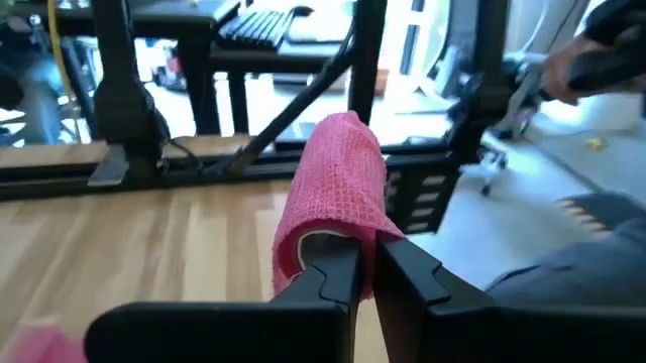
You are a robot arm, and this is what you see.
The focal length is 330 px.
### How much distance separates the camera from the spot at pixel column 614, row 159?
240.5 cm

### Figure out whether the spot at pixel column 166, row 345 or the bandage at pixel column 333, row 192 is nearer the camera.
the spot at pixel column 166, row 345

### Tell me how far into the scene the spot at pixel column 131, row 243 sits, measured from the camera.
45.3 cm

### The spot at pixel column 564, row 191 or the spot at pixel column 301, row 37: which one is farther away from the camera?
the spot at pixel column 564, row 191

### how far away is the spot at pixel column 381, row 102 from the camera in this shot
284.1 cm

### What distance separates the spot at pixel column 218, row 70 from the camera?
82.9 cm

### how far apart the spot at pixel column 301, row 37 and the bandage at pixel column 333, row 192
91.1 cm

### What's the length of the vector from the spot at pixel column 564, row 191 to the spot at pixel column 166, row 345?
252.5 cm

